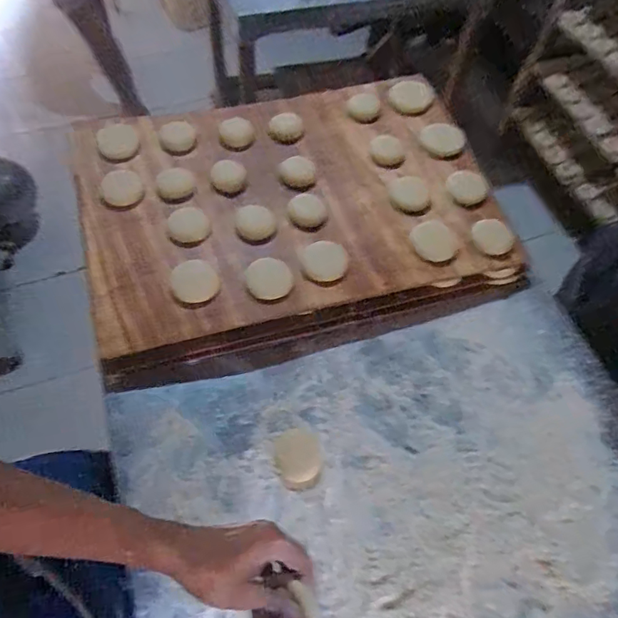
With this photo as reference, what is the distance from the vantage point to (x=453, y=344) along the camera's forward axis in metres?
0.669

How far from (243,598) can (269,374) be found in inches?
11.08

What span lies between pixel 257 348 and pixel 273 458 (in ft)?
0.489

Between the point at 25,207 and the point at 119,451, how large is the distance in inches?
71.65

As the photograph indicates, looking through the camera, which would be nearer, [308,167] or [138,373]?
[138,373]

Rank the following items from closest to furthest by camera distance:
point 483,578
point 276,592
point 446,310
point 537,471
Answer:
point 276,592, point 483,578, point 537,471, point 446,310

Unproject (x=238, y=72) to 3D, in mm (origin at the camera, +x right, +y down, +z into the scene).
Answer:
(-313, -1044, 2185)

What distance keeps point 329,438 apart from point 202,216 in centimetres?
36.1

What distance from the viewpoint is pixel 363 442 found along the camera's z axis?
0.597 meters

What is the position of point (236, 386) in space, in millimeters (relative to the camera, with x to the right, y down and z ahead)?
(-93, 100, 636)

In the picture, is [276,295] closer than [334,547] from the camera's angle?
No

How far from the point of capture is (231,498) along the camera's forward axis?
56.3cm

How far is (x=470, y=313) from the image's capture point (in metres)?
0.696

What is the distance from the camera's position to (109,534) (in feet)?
1.344

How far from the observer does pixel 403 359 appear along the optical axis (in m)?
0.653

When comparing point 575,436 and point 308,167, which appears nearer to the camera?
point 575,436

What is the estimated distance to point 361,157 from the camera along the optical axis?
79.5cm

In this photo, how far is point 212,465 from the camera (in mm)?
578

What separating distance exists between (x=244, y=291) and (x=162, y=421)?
0.629 ft

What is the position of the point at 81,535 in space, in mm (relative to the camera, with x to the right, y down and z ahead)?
(-187, 186, 407)

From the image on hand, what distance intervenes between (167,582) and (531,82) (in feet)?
2.924

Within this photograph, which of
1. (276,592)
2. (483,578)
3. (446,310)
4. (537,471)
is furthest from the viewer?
(446,310)

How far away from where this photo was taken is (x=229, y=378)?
0.641m
